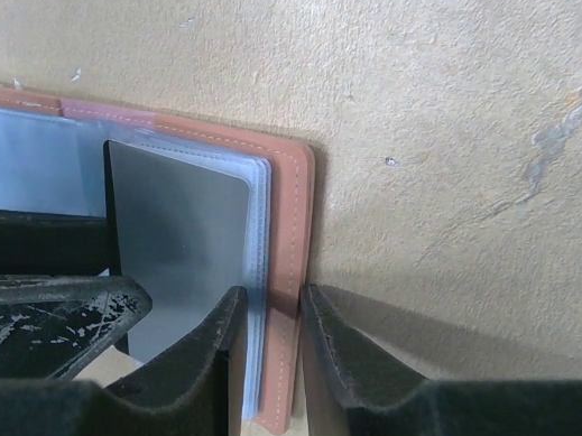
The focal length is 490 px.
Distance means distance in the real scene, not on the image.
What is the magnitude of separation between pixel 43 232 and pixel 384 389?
0.13 metres

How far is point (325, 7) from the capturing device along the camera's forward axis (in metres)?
0.12

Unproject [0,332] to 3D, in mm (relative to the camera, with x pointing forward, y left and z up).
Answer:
(123, 76, -30)

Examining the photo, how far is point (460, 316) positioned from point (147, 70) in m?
0.12

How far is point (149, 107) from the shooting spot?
0.524 ft

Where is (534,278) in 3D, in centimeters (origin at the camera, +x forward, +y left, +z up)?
(11.7, -5.8, -1.5)

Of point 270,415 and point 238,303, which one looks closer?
point 238,303

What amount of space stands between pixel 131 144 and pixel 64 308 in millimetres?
55

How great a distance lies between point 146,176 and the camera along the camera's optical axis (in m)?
0.15

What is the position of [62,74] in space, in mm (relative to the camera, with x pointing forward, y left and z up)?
(176, 83, 52)

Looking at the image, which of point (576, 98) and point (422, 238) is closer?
point (576, 98)

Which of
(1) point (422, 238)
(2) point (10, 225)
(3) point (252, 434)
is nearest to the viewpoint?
(1) point (422, 238)

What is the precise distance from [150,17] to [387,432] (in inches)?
5.56

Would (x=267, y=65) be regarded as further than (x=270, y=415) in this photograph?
No

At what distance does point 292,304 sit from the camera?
5.87 inches

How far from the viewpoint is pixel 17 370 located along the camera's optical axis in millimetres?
129

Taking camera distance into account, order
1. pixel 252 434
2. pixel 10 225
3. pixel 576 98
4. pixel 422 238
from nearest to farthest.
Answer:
1. pixel 576 98
2. pixel 422 238
3. pixel 10 225
4. pixel 252 434

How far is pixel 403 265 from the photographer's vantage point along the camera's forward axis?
0.435 feet

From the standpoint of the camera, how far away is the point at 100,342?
0.14m

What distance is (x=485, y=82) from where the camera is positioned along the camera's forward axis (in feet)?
0.36

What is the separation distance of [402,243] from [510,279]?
28 mm

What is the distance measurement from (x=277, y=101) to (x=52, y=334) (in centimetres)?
8.9

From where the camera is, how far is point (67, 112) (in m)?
0.17
